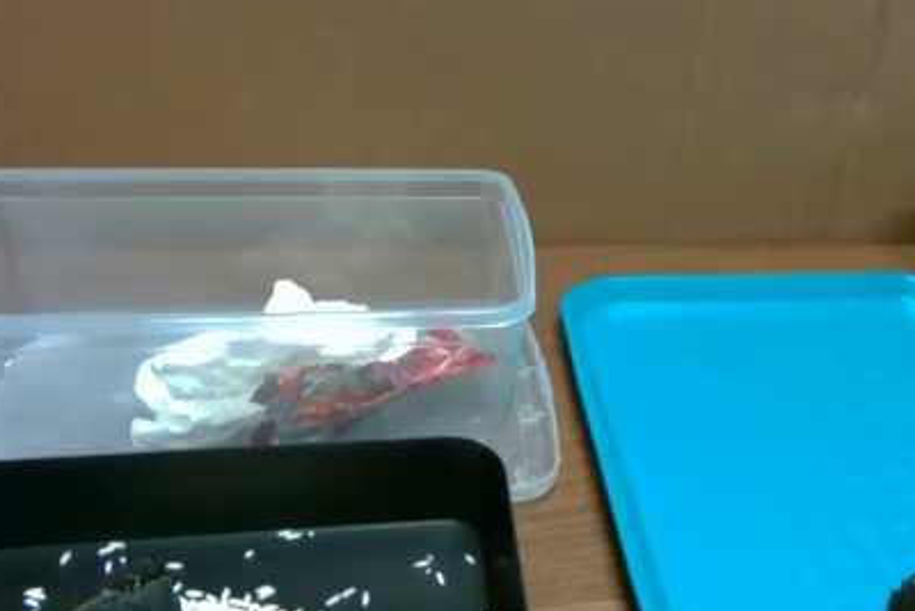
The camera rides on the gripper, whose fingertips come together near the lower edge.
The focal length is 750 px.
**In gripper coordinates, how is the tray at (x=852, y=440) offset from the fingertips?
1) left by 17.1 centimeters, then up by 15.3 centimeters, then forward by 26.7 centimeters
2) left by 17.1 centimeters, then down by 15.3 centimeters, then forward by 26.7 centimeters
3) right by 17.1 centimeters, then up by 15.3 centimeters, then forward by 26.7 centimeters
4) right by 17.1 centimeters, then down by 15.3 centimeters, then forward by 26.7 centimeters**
4

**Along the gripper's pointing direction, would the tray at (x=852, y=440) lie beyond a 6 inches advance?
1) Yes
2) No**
1

